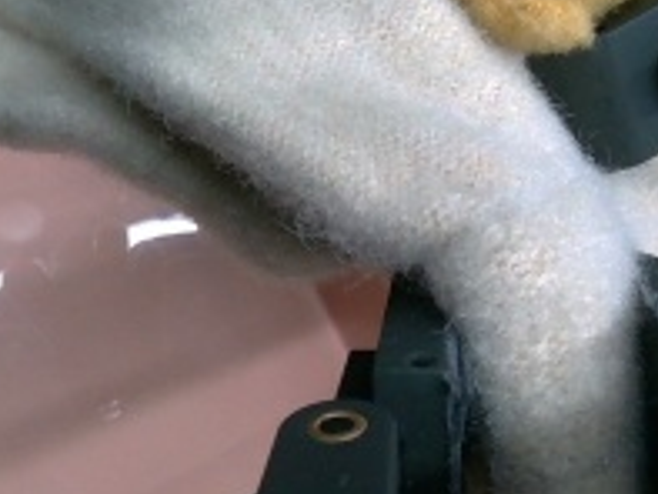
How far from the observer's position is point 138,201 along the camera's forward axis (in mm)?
295

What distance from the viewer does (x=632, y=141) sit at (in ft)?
0.347

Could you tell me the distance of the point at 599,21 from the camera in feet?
0.299

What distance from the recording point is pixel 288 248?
0.098 m

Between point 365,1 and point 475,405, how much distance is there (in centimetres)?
5.1

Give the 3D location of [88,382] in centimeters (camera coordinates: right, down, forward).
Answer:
(-7.9, 4.6, 26.5)

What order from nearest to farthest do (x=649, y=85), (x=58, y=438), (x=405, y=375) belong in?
(x=405, y=375) → (x=649, y=85) → (x=58, y=438)

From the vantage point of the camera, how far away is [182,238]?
0.294 meters

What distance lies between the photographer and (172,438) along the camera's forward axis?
0.266 m

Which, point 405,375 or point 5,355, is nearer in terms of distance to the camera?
point 405,375

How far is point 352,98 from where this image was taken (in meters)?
0.085

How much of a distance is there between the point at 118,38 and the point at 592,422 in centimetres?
7.1

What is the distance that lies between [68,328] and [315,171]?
0.678 ft

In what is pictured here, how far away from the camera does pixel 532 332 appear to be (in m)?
0.079

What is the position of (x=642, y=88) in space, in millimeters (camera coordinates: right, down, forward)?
(46, -23, 100)

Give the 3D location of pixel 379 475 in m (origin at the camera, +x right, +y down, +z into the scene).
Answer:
(0.005, 0.020, 0.063)

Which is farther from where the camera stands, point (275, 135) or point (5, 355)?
point (5, 355)

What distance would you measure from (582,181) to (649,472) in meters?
0.036

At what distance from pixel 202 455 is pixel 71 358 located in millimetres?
55

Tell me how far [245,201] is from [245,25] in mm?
22

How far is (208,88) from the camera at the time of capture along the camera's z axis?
0.279 ft

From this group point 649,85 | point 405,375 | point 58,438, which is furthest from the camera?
point 58,438
